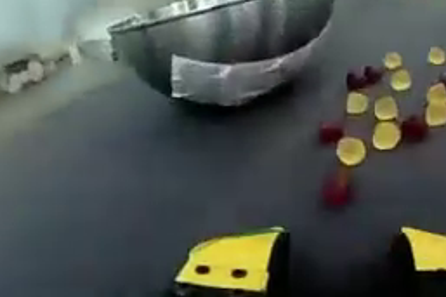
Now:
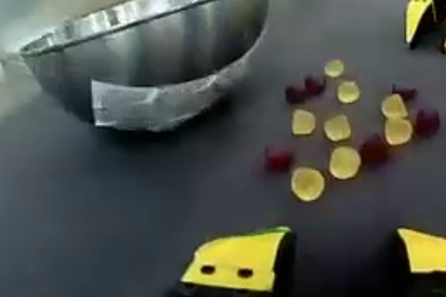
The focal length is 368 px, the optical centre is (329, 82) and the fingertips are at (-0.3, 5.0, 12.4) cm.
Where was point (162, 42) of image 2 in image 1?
[236, 25]
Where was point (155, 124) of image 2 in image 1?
[226, 98]
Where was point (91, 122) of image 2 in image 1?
[167, 94]
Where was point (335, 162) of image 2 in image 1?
[378, 135]
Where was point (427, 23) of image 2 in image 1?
out of view
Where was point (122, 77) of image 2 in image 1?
[199, 53]
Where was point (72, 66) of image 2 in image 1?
[154, 43]
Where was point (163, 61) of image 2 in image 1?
[237, 41]
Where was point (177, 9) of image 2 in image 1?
out of view
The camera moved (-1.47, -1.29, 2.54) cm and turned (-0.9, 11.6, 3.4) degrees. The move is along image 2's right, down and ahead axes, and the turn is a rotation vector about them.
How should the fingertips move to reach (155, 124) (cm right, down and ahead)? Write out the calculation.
In image 1: (226, 98)
Lens distortion: too large to triangulate
Depth: about 21.6 cm
Right of the camera: about -11.2 cm
Down from the camera: about 2.6 cm
Offset = (right, down, depth) - fingertips = (-11.2, 2.6, 21.6) - (-0.3, 5.0, 12.4) = (-10.9, -2.4, 9.2) cm
Would the fingertips close on that exact spot? no
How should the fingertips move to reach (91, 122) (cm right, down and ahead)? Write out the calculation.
In image 1: (167, 94)
Lens distortion: too large to triangulate
Depth: about 20.5 cm
Right of the camera: about -15.8 cm
Down from the camera: about 2.6 cm
Offset = (right, down, depth) - fingertips = (-15.8, 2.6, 20.5) - (-0.3, 5.0, 12.4) = (-15.5, -2.4, 8.1) cm
Would the fingertips close on that exact spot? no
